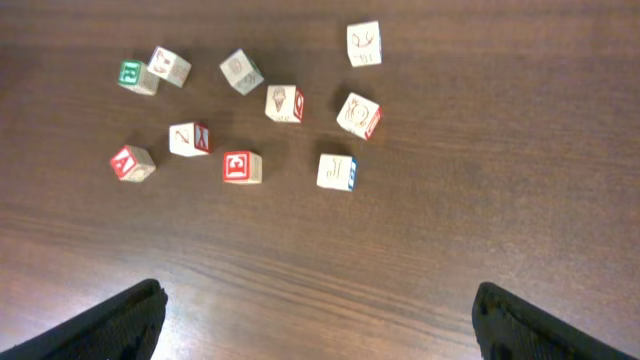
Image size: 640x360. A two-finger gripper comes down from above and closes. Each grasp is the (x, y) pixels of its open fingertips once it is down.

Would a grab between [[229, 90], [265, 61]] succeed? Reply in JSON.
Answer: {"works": true}

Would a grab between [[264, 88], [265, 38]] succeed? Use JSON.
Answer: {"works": false, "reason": "slips"}

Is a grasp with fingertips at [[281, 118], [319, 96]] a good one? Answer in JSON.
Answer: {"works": false, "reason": "finger_hits_object"}

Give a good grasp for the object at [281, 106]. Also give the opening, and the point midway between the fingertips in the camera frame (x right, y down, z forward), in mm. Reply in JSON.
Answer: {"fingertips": [[264, 116], [313, 96]], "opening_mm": 58, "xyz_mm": [-31, -78, 350]}

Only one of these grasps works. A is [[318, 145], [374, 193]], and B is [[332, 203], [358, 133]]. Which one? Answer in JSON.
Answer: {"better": "A", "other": "blocked"}

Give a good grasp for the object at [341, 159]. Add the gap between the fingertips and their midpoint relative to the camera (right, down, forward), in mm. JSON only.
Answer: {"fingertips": [[314, 172], [365, 177]], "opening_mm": 53, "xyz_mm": [23, -4, 327]}

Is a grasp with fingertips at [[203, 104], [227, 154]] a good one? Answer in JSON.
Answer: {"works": false, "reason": "slips"}

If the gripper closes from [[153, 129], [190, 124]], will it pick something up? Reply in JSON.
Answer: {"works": false, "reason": "finger_hits_object"}

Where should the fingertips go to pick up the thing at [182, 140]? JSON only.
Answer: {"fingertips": [[178, 115], [215, 170]]}

